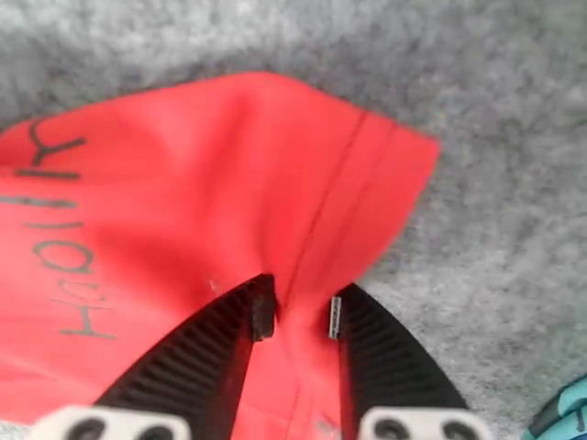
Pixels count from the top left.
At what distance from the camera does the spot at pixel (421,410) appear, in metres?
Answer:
It's 0.078m away.
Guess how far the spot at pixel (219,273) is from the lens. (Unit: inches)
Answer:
Roughly 4.6in.
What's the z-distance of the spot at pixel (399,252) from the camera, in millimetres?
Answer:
I'd say 118mm.
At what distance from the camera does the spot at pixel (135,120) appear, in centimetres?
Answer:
Depth: 9.2cm.
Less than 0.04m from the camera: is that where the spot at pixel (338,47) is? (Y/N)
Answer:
N
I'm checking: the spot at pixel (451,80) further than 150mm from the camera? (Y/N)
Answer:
N
